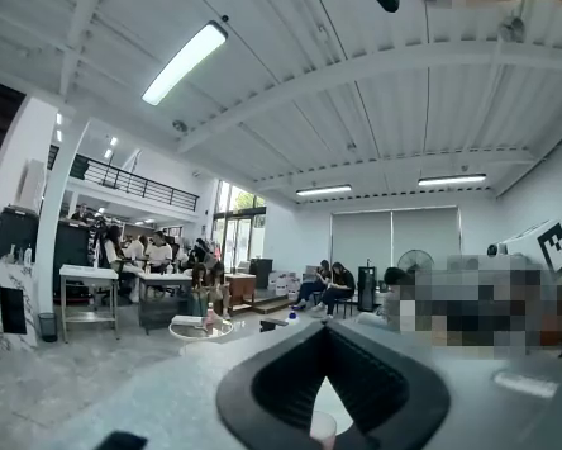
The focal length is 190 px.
Q1. Estimate how far from the lens the spot at (218,128) is. Tell me briefly.
A1. Somewhere near 2.34 m.

Q2. distance between the spot at (298,308) and the spot at (218,128)? Answer in a sentence.
A2. It comes to 3.75 m.

Q3. between the spot at (368,57) and the spot at (329,160) which is further from camera
Answer in a sentence.
A3. The spot at (329,160), it's more distant.

